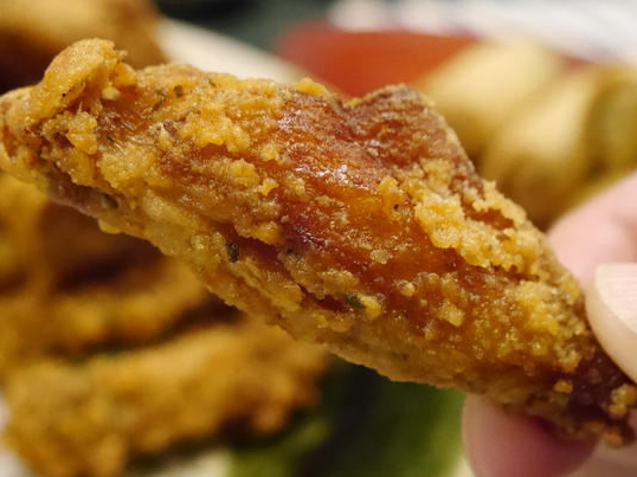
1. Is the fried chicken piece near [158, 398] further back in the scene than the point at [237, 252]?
Yes
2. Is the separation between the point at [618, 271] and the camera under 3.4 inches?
No
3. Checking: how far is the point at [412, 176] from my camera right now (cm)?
17.4 centimeters from the camera.
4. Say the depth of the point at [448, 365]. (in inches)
It's 6.8 inches away.
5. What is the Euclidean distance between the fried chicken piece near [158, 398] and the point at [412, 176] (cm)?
I'd say 11.3 centimeters.
